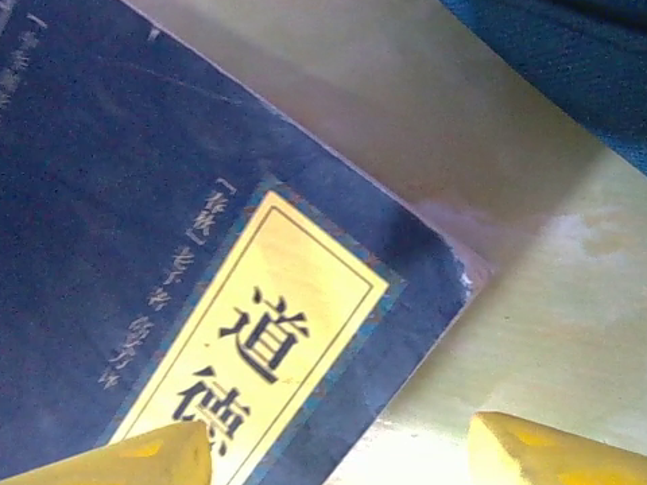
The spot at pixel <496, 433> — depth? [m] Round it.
Roughly 0.08m.

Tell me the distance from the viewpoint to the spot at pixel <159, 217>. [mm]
Roughly 113mm.

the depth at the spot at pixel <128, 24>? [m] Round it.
Roughly 0.11m.

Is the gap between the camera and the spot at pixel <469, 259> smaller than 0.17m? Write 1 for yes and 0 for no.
1

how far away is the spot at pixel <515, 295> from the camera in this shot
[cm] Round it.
Roughly 11cm.

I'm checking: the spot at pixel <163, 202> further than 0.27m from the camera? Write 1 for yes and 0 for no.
0

